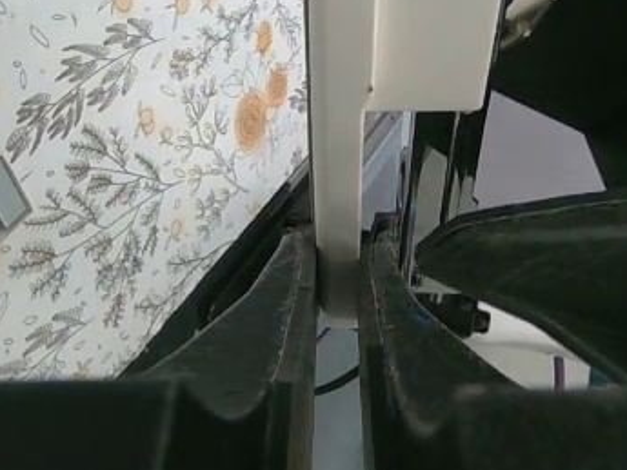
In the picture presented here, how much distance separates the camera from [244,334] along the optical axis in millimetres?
94

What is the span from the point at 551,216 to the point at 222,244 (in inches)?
14.12

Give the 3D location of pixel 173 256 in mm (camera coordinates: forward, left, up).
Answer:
(409, 79, -12)

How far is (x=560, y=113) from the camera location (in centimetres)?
17.3

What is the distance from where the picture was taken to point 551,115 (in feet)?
0.568

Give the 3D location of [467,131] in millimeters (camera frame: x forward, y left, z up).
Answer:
(126, -28, 19)

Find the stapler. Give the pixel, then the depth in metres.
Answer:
(333, 91), 0.105 metres

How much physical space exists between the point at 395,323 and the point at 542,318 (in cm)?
3.9

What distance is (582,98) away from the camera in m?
0.168

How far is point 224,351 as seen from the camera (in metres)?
0.088

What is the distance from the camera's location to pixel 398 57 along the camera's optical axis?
0.103 m

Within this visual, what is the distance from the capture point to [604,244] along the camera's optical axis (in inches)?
4.15

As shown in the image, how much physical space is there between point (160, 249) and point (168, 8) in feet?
0.425

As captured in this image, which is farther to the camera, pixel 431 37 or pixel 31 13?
pixel 31 13

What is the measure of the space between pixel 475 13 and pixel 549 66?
0.066m

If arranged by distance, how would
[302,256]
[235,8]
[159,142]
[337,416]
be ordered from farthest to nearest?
[337,416] > [235,8] > [159,142] > [302,256]

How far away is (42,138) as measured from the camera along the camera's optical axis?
305 millimetres

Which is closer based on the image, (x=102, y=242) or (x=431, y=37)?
(x=431, y=37)
